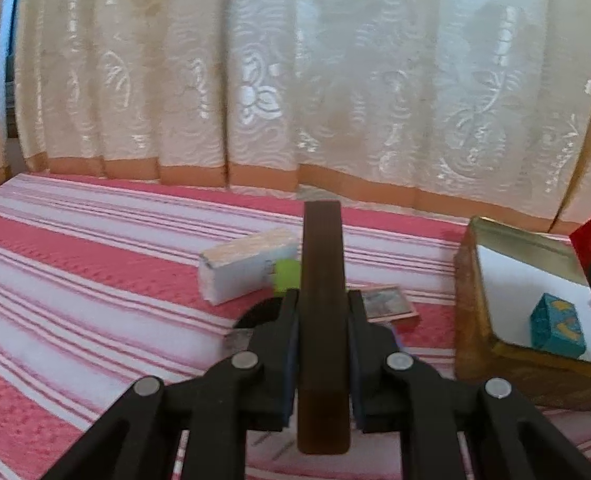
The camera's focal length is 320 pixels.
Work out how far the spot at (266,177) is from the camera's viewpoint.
about 39.6 cm
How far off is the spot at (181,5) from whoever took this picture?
about 26.6 cm
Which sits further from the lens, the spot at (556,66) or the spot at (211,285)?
the spot at (556,66)
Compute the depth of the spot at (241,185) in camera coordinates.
about 40.8 cm
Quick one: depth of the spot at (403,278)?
about 29.4 cm
